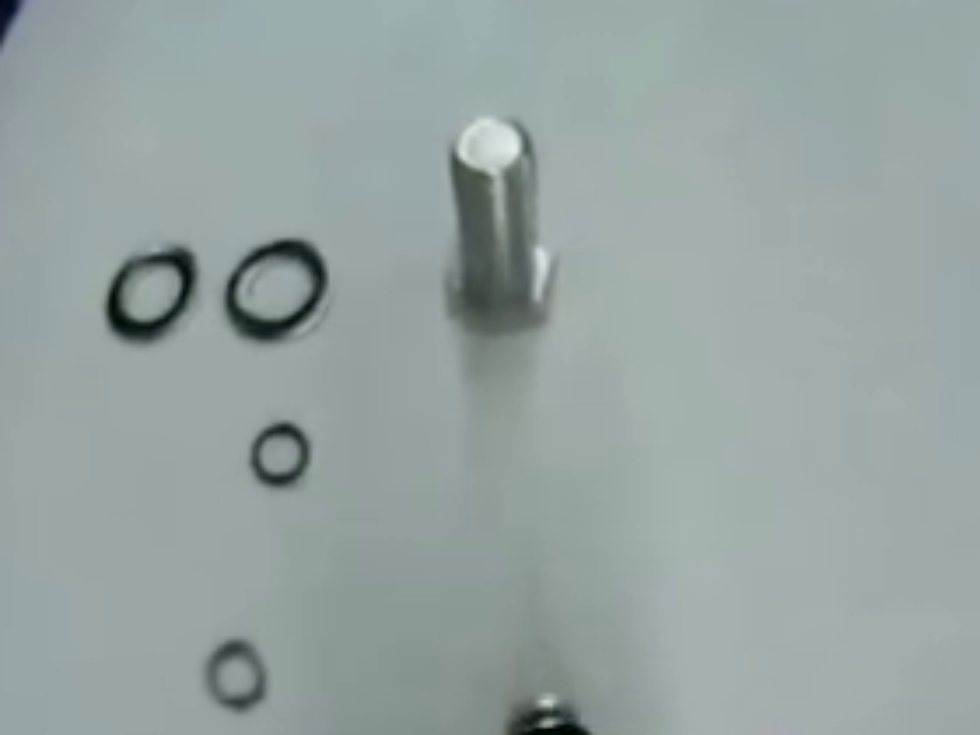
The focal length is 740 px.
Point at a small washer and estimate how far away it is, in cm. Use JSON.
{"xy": [299, 253], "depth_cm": 22.3}
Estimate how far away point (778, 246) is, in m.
0.223
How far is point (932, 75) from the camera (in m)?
0.252
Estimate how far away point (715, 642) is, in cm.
18.6
